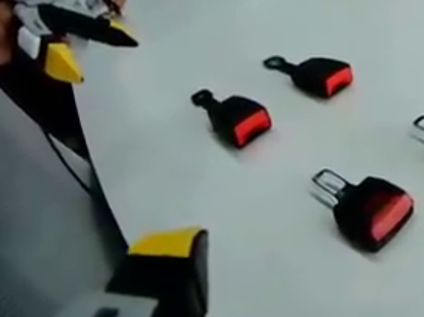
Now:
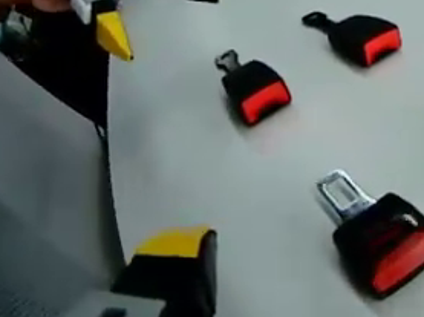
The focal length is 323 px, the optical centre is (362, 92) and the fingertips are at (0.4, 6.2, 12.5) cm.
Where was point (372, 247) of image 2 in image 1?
[365, 211]
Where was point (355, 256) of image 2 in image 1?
[353, 218]
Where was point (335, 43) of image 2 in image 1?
[298, 81]
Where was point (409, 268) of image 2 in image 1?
[394, 223]
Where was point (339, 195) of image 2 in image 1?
[330, 183]
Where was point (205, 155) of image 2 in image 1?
[204, 173]
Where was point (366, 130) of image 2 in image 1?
[337, 142]
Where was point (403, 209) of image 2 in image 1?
[381, 183]
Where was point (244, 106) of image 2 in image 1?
[235, 131]
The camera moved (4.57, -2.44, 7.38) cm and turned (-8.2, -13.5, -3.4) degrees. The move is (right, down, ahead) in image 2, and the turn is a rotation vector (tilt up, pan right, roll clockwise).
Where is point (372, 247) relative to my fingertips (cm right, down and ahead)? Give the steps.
Match in image 1: (365, 211)
Lens distortion: too large to triangulate
Depth ≈ 14.9 cm
Right of the camera ≈ 0.5 cm
Down from the camera ≈ 7.8 cm
From the fingertips = (right, down, depth) - fingertips = (0.5, 7.8, 14.9) - (0.4, 6.2, 12.5) = (0.1, 1.6, 2.4) cm
Between the fingers? no
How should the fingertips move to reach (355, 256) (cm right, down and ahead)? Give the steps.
Match in image 1: (353, 218)
Lens distortion: noticeable, but triangulation still works here
Corrected for the turn = (353, 218) rotated by (8.2, 13.5, 3.4) degrees = (423, 170)
Shift in y = 170 - 256 = -86 px
Pixels from centre = 170 - 92 = 78 px
Depth = (focal length × move down - pixels from centre × move ahead) / shift = (323 × (-2.44) - 78 × 7.38) / (-86) = (-788.12 - 575.64) / (-86) = -1363.76 / (-86) = 15.9 cm
Right of the camera ≈ -0.3 cm
Down from the camera ≈ 8.9 cm
From the fingertips = (right, down, depth) - fingertips = (-0.3, 8.9, 15.9) - (0.4, 6.2, 12.5) = (-0.7, 2.7, 3.4) cm
Between the fingers? no
